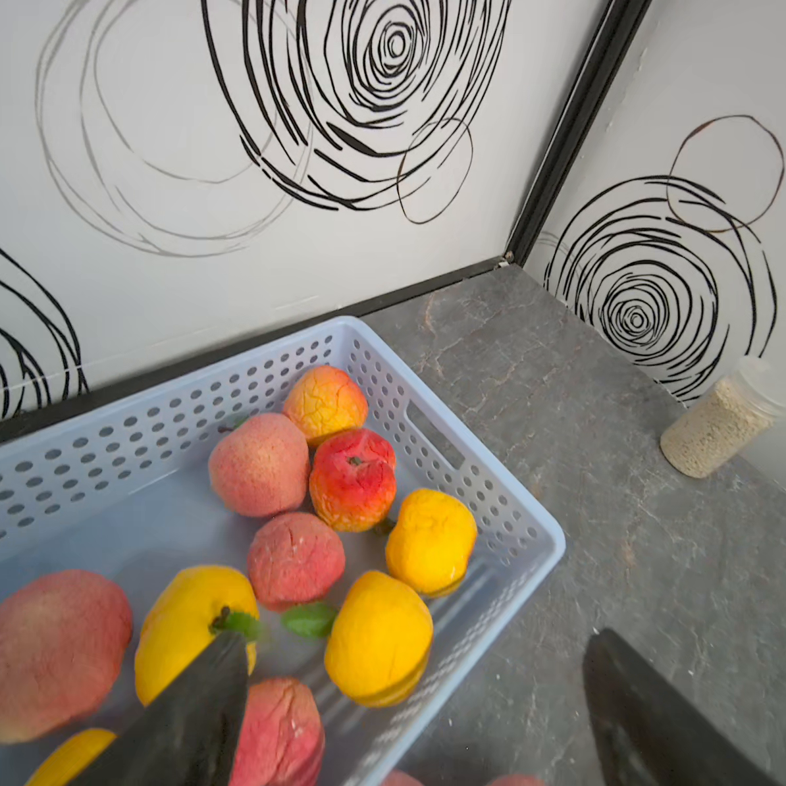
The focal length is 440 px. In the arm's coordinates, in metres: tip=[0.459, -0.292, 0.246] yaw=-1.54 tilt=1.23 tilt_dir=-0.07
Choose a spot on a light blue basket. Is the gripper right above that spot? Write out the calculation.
Light blue basket: at (532, 527)
Where the gripper would land: (322, 757)
Offset right in the picture ≈ 0.132 m
Offset up in the picture ≈ 0.125 m
Picture right, in the arm's axes = (cos(yaw), sin(yaw)) = (cos(-1.54), sin(-1.54)) = (0.031, -1.000)
Picture up, in the arm's axes = (-sin(yaw), cos(yaw)) = (1.000, 0.031)
Move = offset right × picture right + offset up × picture up = 0.132 × (0.031, -1.000) + 0.125 × (1.000, 0.031) = (0.129, -0.128) m
Goal = tip + move = (0.459, -0.292) + (0.129, -0.128) = (0.588, -0.420) m
Distance to move = √(0.129² + (-0.128)²) = 0.182 m
Lined up (within 0.02 m)? 0.182 ≥ 0.02, so no
